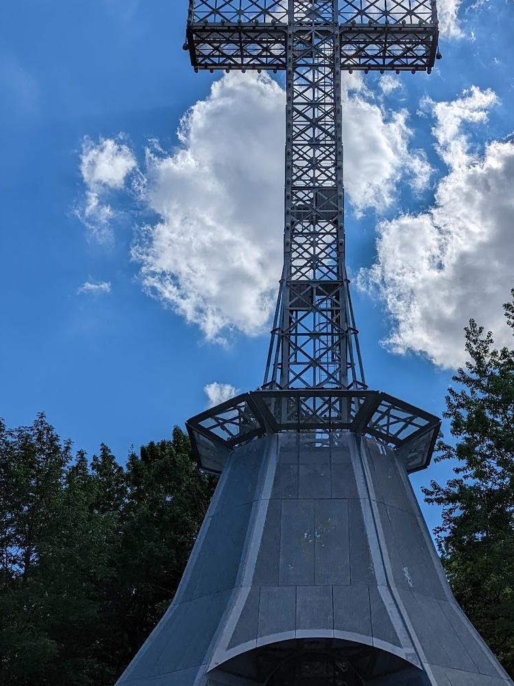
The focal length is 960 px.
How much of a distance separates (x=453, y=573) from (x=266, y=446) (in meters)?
12.0

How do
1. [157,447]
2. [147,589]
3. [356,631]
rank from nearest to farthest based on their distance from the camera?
1. [356,631]
2. [147,589]
3. [157,447]

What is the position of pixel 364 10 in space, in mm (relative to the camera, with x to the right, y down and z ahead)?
(3281, -10218, 28684)

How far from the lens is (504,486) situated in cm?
2327

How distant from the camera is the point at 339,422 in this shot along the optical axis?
22951mm

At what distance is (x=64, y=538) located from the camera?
93.5 ft

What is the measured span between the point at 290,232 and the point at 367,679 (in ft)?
38.1

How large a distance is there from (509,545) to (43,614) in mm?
12922

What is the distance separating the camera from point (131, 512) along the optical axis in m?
35.4

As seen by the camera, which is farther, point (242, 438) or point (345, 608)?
point (242, 438)

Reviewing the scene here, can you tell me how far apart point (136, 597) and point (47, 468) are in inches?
212

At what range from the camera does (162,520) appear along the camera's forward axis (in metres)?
32.6

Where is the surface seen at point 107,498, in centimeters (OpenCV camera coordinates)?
(-566, 589, 3756)

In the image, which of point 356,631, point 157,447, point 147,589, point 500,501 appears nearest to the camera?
point 356,631

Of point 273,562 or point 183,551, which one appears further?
point 183,551

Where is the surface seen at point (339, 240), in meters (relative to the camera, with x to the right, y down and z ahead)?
(2.24, -2.77, 25.62)

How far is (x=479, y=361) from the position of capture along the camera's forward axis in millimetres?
25049

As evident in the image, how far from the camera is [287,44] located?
2820 centimetres

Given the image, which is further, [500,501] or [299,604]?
[500,501]

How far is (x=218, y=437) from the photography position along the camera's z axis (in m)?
24.2

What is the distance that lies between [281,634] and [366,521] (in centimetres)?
357

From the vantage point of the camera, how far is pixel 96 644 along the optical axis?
29.4 m

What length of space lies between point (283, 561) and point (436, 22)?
55.6ft
